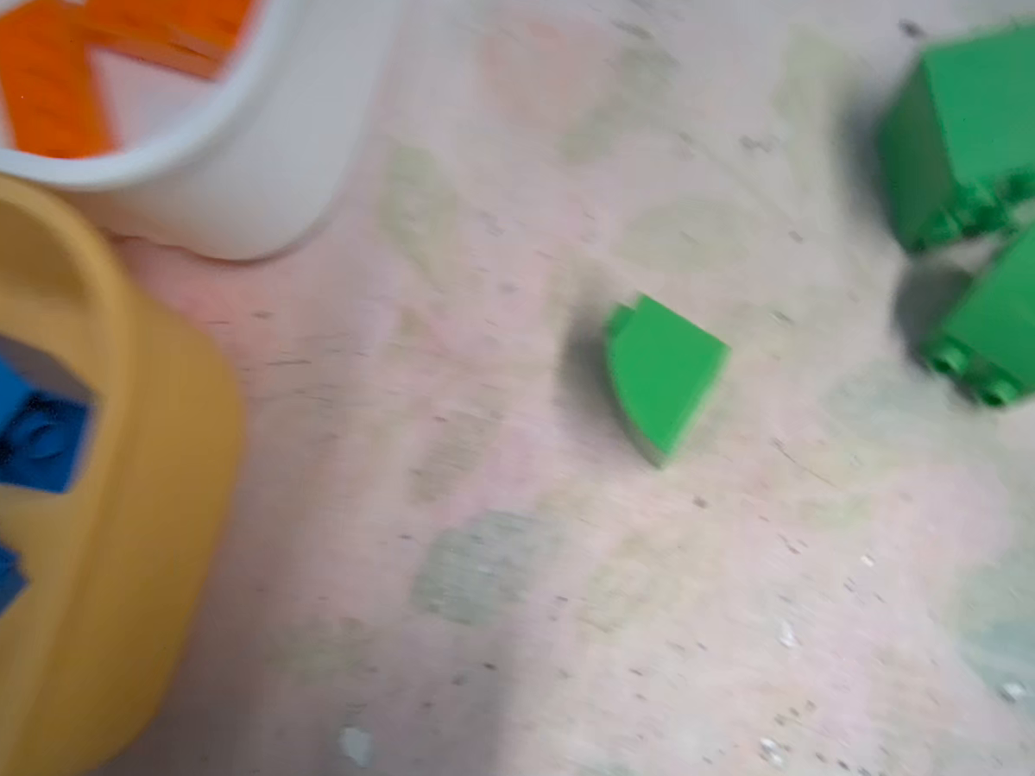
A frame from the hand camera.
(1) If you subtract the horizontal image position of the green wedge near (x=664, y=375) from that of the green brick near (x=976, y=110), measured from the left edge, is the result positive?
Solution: Yes
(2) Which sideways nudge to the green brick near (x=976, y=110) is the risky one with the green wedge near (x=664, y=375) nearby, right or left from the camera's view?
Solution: Left
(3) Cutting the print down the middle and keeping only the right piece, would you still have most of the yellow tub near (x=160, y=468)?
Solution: No
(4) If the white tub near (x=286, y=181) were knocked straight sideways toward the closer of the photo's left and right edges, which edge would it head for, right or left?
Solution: Left
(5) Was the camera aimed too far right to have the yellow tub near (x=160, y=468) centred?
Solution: Yes
